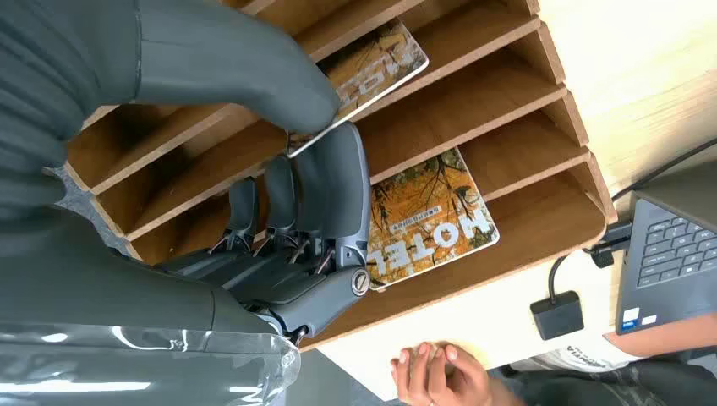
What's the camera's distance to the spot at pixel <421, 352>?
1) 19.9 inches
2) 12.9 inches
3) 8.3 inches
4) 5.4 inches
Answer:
1
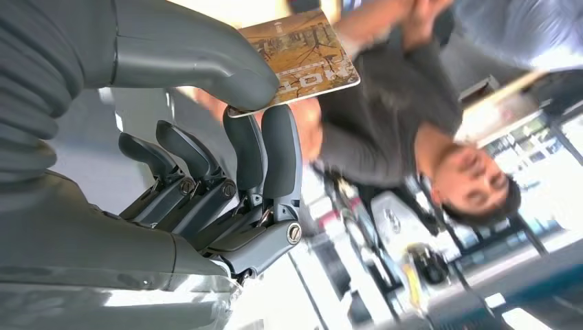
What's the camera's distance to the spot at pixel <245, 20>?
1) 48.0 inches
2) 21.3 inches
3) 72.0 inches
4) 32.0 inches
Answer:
2
